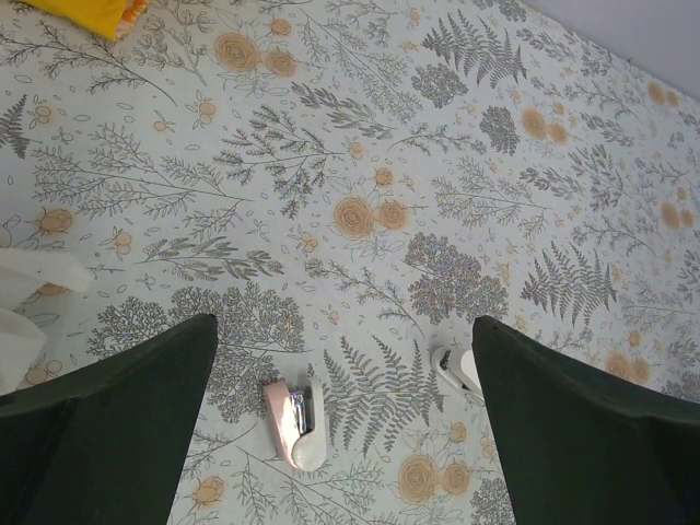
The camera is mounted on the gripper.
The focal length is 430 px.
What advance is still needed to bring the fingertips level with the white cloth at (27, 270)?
8.3 cm.
